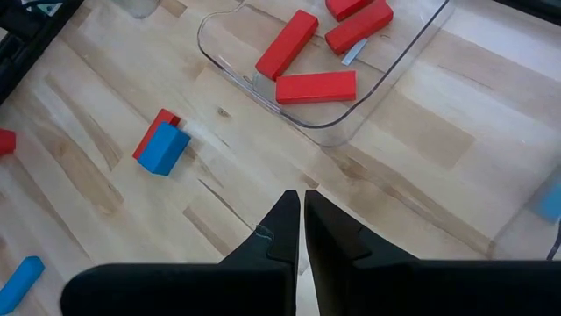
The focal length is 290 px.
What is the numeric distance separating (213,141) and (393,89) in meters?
0.220

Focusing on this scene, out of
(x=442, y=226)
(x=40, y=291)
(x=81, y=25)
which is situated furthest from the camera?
(x=81, y=25)

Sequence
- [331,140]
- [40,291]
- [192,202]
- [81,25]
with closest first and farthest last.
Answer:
[331,140]
[192,202]
[40,291]
[81,25]

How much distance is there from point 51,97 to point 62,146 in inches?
3.79

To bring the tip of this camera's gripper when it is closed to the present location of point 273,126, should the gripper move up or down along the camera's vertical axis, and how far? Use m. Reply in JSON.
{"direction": "up", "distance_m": 0.053}

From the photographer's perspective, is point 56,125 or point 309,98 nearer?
point 309,98

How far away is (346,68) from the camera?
1.087 feet

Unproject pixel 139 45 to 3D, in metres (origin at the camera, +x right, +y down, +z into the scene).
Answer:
(-0.213, -0.169, 0.433)

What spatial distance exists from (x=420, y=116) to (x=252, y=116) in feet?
0.624

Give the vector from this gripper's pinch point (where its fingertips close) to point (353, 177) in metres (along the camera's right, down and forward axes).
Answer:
(0.069, 0.005, 0.195)

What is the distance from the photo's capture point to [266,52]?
34.6 centimetres

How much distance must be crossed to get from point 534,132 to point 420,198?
0.121m

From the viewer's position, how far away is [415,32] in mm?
319

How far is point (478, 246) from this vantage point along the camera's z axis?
0.259 meters

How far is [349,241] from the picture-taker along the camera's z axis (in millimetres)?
67

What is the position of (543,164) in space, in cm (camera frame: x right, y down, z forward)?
(24.3, 0.8, 25.9)

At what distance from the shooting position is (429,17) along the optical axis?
318 mm

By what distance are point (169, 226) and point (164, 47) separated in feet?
0.844

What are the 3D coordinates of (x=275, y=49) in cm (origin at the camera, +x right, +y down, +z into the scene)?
(-0.4, -12.8, 34.3)

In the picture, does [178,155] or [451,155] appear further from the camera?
[178,155]

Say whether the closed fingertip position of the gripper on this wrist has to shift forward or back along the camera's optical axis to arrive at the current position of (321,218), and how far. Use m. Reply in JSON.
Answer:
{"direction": "back", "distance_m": 0.028}

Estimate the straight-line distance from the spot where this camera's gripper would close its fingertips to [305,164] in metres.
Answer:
0.213

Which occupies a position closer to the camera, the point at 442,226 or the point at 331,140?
the point at 442,226

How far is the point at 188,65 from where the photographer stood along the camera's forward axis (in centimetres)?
39.8

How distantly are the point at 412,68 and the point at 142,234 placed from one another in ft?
1.239

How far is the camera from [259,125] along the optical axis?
13.67 inches

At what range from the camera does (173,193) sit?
1.179 ft
